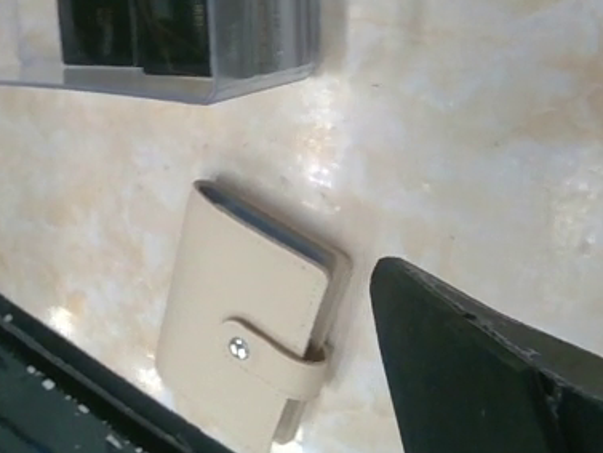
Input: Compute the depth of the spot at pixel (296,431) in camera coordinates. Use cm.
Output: roughly 32.4 centimeters
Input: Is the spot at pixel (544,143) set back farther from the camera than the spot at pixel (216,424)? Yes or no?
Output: no
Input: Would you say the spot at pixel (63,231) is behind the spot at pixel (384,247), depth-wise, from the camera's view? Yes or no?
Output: yes
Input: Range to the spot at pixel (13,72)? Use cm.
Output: roughly 37.0 centimeters
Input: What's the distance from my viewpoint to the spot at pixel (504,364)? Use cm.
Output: roughly 9.7 centimeters
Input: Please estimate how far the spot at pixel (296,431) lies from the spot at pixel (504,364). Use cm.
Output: roughly 24.0 centimeters
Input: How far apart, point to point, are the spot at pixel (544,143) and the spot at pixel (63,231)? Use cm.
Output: roughly 26.4 centimeters
